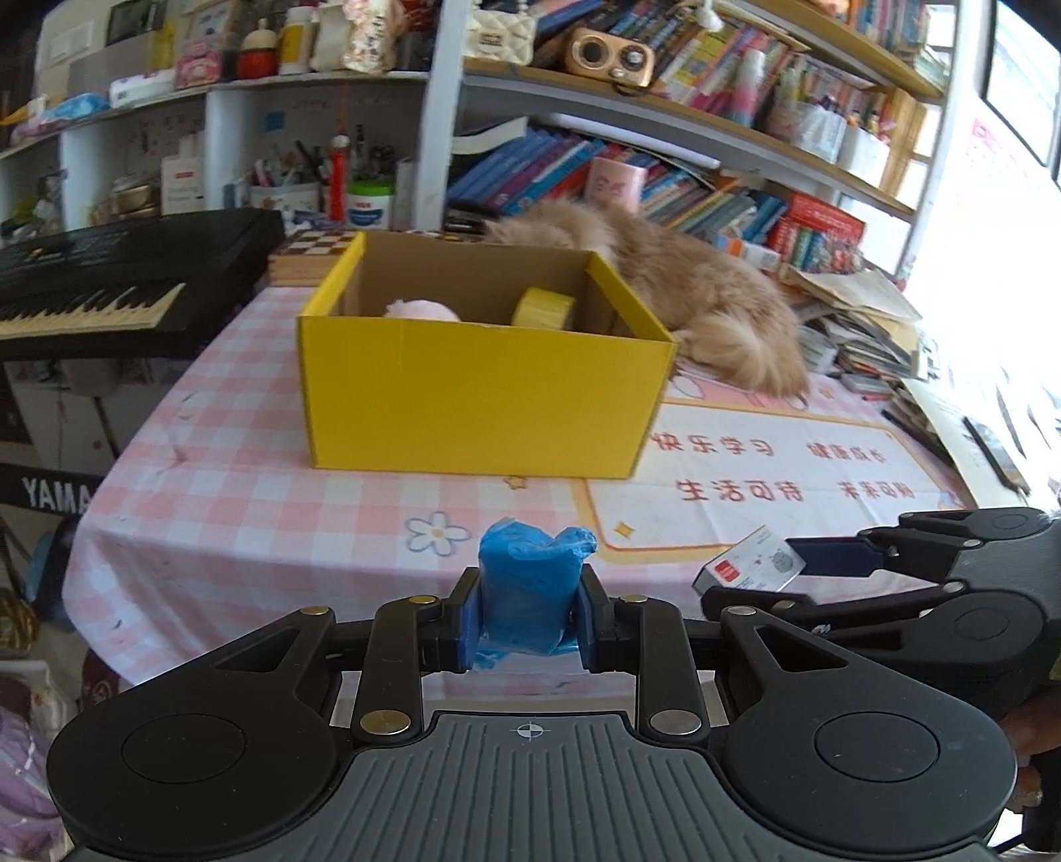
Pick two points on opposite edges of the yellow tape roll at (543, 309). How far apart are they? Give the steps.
Physical span ≈ 4.9 cm
Edges: (517, 305), (572, 313)
Span in the image = √((572 − 517)² + (313 − 305)²) = 56 px
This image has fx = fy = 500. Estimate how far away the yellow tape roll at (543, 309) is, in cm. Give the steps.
Depth = focal length × physical span / span in the image = 500 × 4.9 / 56 = 43.8 cm
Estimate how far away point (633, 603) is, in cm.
10.0
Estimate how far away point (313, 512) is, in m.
0.298
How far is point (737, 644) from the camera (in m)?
0.080
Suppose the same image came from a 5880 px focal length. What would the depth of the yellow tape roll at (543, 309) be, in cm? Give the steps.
Depth = focal length × physical span / span in the image = 5880 × 4.9 / 56 = 514.5 cm
